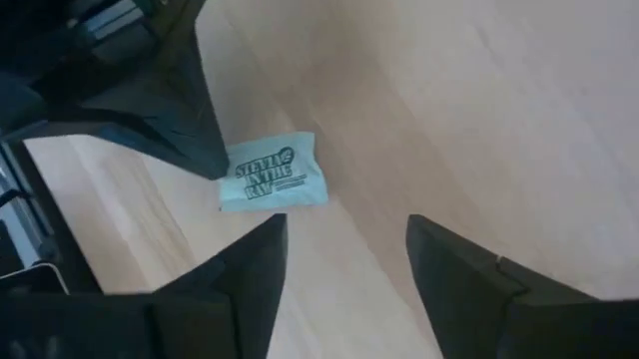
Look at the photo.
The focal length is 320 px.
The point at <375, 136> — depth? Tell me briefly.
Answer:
The z-distance from the camera to the point at <375, 136> is 133 millimeters.
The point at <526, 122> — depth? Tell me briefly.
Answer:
The z-distance from the camera to the point at <526, 122> is 113 millimeters.
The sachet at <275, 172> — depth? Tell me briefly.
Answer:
The z-distance from the camera to the sachet at <275, 172> is 151 millimeters.
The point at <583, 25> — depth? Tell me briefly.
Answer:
The z-distance from the camera to the point at <583, 25> is 104 millimeters.
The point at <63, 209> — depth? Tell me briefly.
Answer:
The z-distance from the camera to the point at <63, 209> is 214 millimeters.
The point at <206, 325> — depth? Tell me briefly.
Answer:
The z-distance from the camera to the point at <206, 325> is 45 millimeters.
